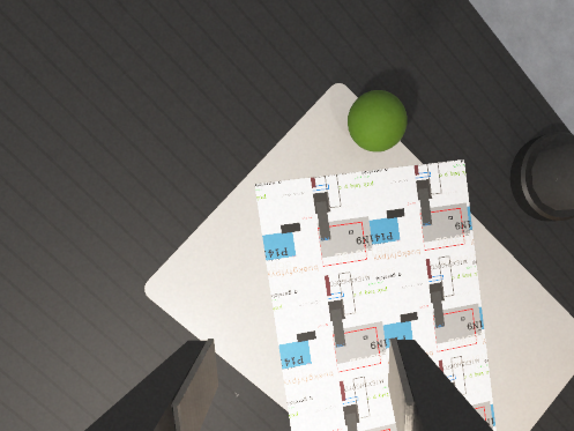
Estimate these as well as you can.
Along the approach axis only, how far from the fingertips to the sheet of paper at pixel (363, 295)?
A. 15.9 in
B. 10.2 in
B.
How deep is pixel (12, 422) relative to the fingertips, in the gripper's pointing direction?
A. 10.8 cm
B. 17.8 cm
B.
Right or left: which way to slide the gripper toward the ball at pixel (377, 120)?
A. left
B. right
B.
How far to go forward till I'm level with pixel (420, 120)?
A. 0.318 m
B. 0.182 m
A.
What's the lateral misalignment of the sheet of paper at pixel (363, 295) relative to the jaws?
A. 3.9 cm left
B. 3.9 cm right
B.
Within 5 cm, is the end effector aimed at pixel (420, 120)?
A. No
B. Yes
A.
